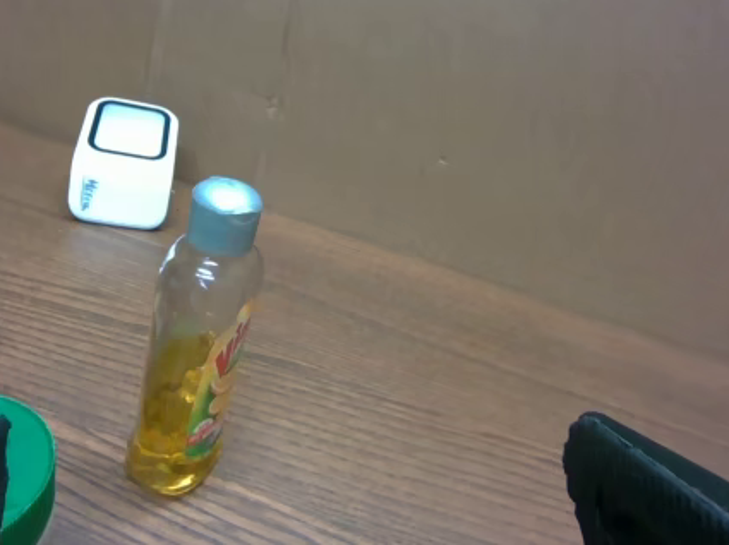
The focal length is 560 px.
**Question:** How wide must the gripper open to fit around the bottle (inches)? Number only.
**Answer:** 1.6

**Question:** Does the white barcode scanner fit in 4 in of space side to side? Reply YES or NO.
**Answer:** YES.

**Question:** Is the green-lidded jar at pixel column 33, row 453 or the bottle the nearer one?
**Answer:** green-lidded jar

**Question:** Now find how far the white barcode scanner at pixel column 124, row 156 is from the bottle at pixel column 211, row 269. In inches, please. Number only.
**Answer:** 12.3

